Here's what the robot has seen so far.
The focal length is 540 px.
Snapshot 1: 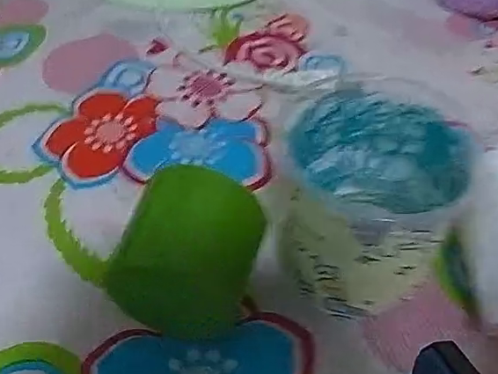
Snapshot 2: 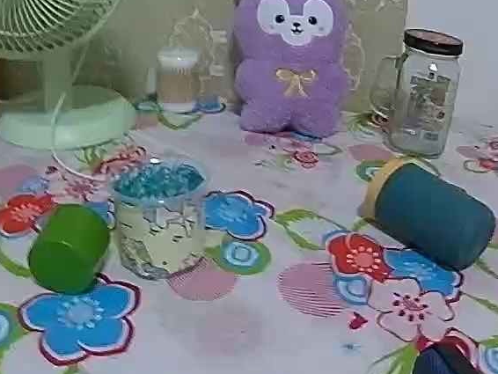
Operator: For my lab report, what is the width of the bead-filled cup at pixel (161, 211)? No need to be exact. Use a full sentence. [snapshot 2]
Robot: The estimated width of the bead-filled cup at pixel (161, 211) is 6 centimetres.
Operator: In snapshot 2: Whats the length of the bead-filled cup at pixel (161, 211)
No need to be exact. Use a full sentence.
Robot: Taking its longest dimension, the bead-filled cup at pixel (161, 211) measures about 9 centimetres.
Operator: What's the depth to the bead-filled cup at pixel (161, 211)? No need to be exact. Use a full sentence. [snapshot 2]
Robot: From where the picture was taken, the bead-filled cup at pixel (161, 211) is about 37 centimetres away.
